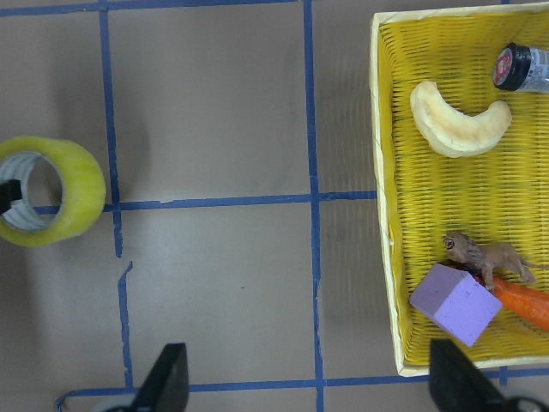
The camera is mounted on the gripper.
How much more forward travel do the fingers need to be level with the roll at <23, 227>?
1: 488 mm
2: 251 mm
Answer: 2: 251 mm
left or right to line up w/ the roll at <23, 227>?
1: right
2: left
Answer: 2: left
How much up or down, in tool terms, separates the jaws' aim from the roll at <23, 227>?
Answer: Up 10 mm
